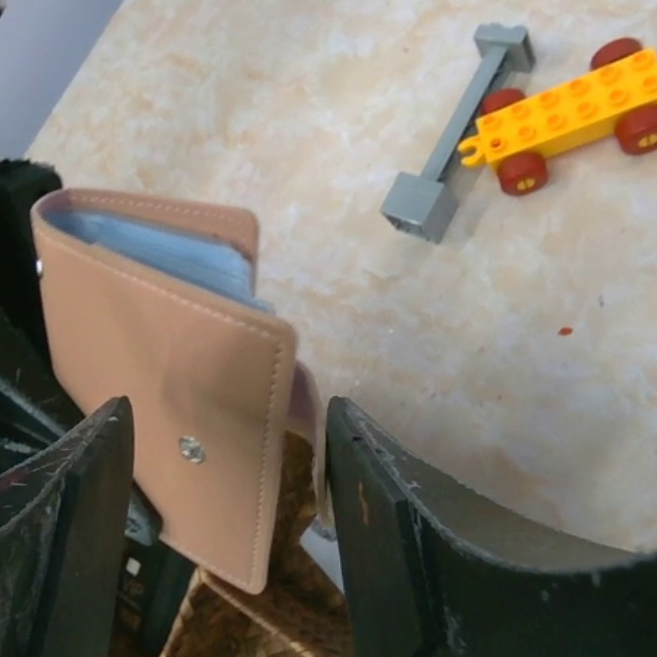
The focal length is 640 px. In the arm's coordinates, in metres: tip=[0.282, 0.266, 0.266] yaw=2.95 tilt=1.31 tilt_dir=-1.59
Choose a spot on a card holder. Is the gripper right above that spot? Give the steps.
Card holder: at (167, 338)
Spot straight below the gripper: (238, 411)
Error right in the picture ≈ -0.014 m
Error up in the picture ≈ 0.018 m
Picture right, in the arm's axes = (cos(yaw), sin(yaw)) = (cos(2.95), sin(2.95)) = (-0.982, 0.190)
Picture up, in the arm's axes = (-sin(yaw), cos(yaw)) = (-0.190, -0.982)
Move = error right × picture right + error up × picture up = -0.014 × (-0.982, 0.190) + 0.018 × (-0.190, -0.982) = (0.010, -0.020) m
Goal = tip + move = (0.282, 0.266) + (0.010, -0.020) = (0.292, 0.246) m
Distance to move = √(0.010² + (-0.020)²) = 0.022 m
Lined up (within 0.02 m)? 0.022 ≥ 0.02, so no
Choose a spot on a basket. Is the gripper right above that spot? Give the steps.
Basket: at (280, 628)
Spot straight below the gripper: (238, 411)
Error right in the picture ≈ -0.090 m (as if seen from straight overhead; perspective puts the point's pixel right of the landing spot)
Error up in the picture ≈ -0.058 m
Picture right, in the arm's axes = (cos(yaw), sin(yaw)) = (cos(2.95), sin(2.95)) = (-0.982, 0.190)
Picture up, in the arm's axes = (-sin(yaw), cos(yaw)) = (-0.190, -0.982)
Move = error right × picture right + error up × picture up = -0.090 × (-0.982, 0.190) + (-0.058) × (-0.190, -0.982) = (0.099, 0.040) m
Goal = tip + move = (0.282, 0.266) + (0.099, 0.040) = (0.381, 0.306) m
Distance to move = √(0.099² + 0.040²) = 0.107 m
Lined up (within 0.02 m)? 0.107 ≥ 0.02, so no
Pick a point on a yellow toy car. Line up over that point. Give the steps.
Yellow toy car: at (612, 103)
Spot straight below the gripper: (238, 411)
Error right in the picture ≈ 0.106 m
Error up in the picture ≈ 0.201 m
Picture right, in the arm's axes = (cos(yaw), sin(yaw)) = (cos(2.95), sin(2.95)) = (-0.982, 0.190)
Picture up, in the arm's axes = (-sin(yaw), cos(yaw)) = (-0.190, -0.982)
Move = error right × picture right + error up × picture up = 0.106 × (-0.982, 0.190) + 0.201 × (-0.190, -0.982) = (-0.142, -0.177) m
Goal = tip + move = (0.282, 0.266) + (-0.142, -0.177) = (0.140, 0.089) m
Distance to move = √((-0.142)² + (-0.177)²) = 0.227 m
Lined up before the move (within 0.02 m)? 0.227 ≥ 0.02, so no
